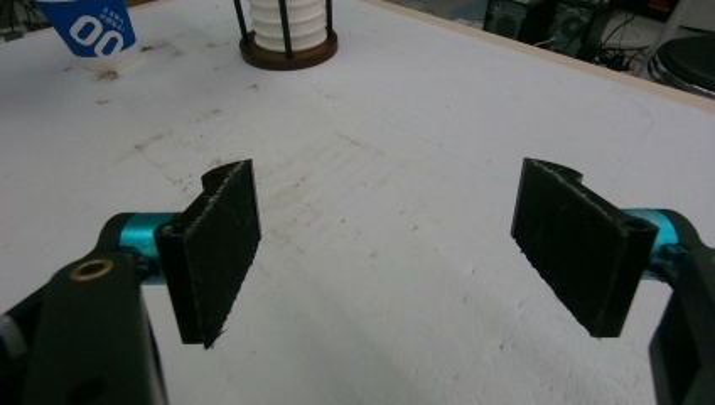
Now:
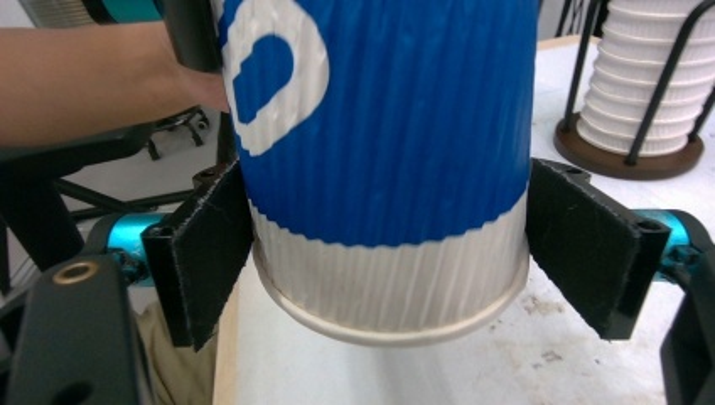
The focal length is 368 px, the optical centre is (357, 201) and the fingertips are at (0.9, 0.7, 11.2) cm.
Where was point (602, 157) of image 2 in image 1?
[272, 56]
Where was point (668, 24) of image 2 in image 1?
out of view
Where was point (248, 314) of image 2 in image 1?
out of view
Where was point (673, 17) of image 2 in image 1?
out of view
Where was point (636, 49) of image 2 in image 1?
out of view
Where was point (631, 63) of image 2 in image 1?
out of view
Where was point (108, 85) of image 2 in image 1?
out of view
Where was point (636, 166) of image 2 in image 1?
[294, 58]
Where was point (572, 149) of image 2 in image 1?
[251, 55]
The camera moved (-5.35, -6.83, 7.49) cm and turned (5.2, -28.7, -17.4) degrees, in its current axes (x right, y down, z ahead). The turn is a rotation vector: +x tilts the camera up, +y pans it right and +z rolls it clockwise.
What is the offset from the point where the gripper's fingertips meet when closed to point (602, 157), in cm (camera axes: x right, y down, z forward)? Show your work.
Same point in image 1: (272, 56)
Lens distortion: small
Without the rotation = (272, 56) rotated by (-5.2, 28.7, 17.4) degrees = (501, 98)
Parallax in x = 501 - 602 = -101 px
Pixels from centre = 501 - 357 = 144 px
Depth = (focal length * move right - pixels from centre * move ahead) / parallax = (368 * (-5.35) - 144 * 7.49) / (-101) = (-1968.8 - 1078.56) / (-101) = -3047.36 / (-101) = 30.2 cm
Right of the camera ≈ 20.4 cm
Down from the camera ≈ -3.7 cm
From the fingertips = (right, down, depth) - fingertips = (20.4, -3.7, 30.2) - (0.9, 0.7, 11.2) = (19.5, -4.4, 19.0) cm
Is that point where the fingertips would close? no
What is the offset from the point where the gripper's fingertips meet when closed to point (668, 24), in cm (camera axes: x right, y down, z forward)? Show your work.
Same point in image 1: out of view, so can't triangulate
Depth by eye ≈ 23.4 cm
Right of the camera ≈ 20.0 cm
Down from the camera ≈ -11.4 cm
From the fingertips = (right, down, depth) - fingertips = (20.0, -11.4, 23.4) - (0.9, 0.7, 11.2) = (19.1, -12.1, 12.2) cm
Is that point where the fingertips would close? no
